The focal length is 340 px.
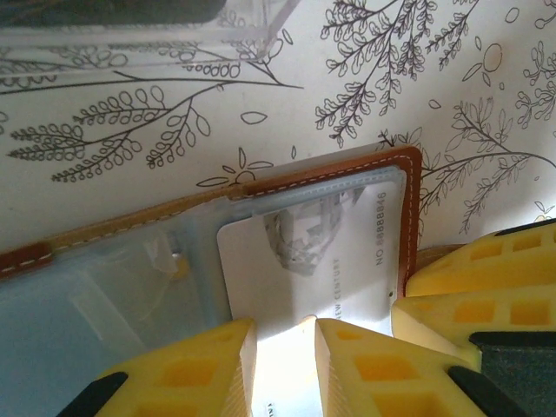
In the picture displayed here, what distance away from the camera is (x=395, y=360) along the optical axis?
0.07 meters

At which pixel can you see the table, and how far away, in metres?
(131,200), 0.076 metres

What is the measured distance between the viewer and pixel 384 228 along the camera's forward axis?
4.11 inches

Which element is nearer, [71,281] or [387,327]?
[71,281]

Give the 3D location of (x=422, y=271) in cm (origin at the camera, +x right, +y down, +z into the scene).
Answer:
(5.1, 2.3, 12.2)

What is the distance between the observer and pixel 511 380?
7.0 centimetres

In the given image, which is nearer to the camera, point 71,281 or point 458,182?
point 71,281

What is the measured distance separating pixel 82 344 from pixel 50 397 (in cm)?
1.5

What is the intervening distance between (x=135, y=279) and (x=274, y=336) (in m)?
0.04

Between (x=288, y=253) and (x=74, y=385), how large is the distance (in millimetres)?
60

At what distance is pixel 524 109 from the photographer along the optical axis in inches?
4.99

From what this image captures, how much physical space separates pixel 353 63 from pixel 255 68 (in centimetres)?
2.8

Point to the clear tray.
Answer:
(253, 36)

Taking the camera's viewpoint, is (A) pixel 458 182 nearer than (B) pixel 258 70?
No

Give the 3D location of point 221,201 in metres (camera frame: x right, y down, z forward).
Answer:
(-0.014, -0.002, 0.082)

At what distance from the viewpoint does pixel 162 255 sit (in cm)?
7.9

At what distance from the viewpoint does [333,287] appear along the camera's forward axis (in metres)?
0.10

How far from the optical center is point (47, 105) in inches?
2.50

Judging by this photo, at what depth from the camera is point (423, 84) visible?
0.334 feet

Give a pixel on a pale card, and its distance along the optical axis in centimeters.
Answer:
[339,261], 9.9 centimeters
